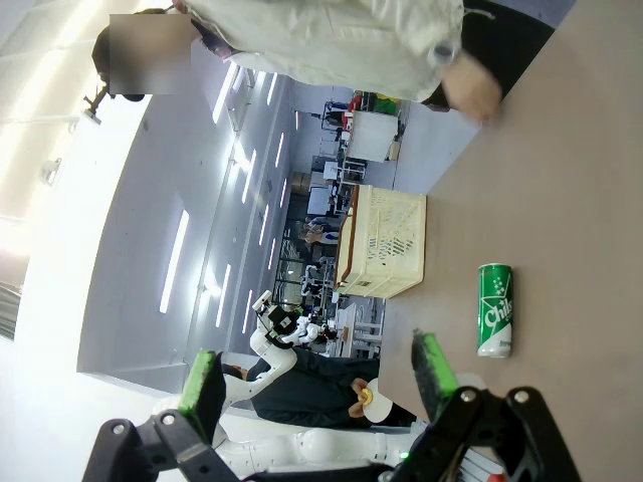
Question: What is the true 3D distance from the green can seen at (494, 309) to the basket seen at (387, 242)?
Answer: 0.478 meters

Question: Length of the straight line joining pixel (595, 357) and pixel (48, 233)?
Answer: 2.832 meters

Question: closest to cam between the basket seen at (387, 242) and the green can seen at (494, 309)?
Answer: The green can

Question: What's the z-distance of pixel (618, 298) from the camera?
Answer: 0.272 meters

